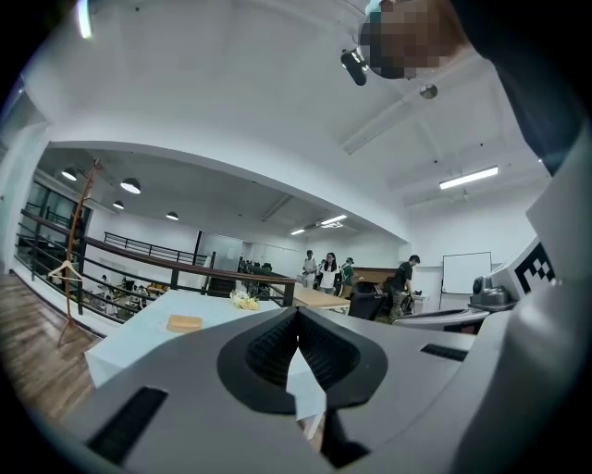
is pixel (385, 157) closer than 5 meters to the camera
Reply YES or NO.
YES

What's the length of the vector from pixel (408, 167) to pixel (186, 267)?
4.13 meters

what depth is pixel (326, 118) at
1.92 meters

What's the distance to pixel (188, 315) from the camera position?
0.65 meters

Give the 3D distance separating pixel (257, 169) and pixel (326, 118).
1.62 meters

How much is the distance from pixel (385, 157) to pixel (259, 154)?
2.47 meters

